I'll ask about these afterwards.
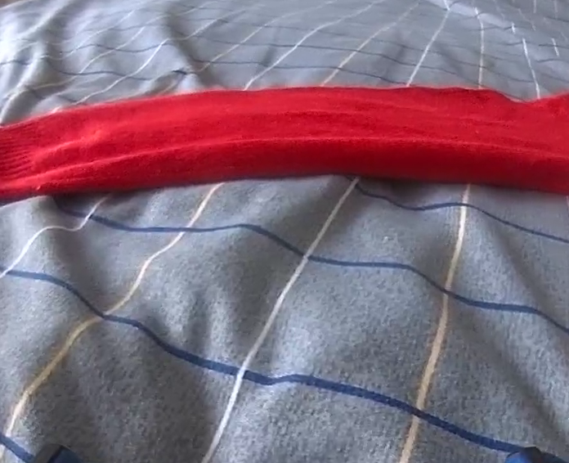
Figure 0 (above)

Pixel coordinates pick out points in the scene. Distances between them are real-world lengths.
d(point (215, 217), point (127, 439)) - 96mm
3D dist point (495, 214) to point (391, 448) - 122mm
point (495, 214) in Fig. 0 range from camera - 197mm
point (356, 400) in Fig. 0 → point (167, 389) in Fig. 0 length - 50mm
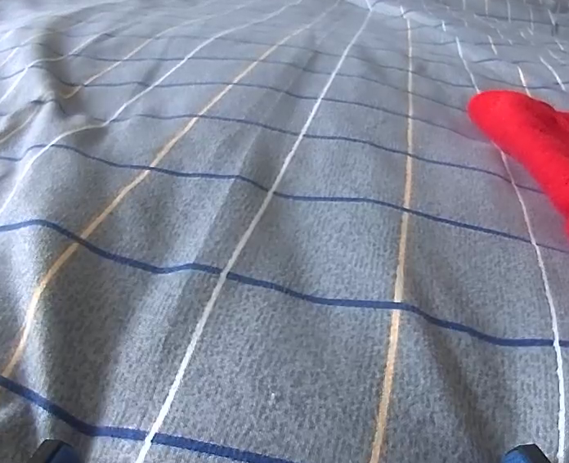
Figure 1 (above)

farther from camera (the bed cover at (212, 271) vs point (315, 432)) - the bed cover at (212, 271)
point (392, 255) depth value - 153mm
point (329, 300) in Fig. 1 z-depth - 135mm
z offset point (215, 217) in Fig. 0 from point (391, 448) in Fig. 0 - 78mm
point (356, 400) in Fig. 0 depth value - 123mm
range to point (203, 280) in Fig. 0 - 161mm
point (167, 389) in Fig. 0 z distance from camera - 125mm
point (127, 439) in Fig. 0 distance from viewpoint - 112mm
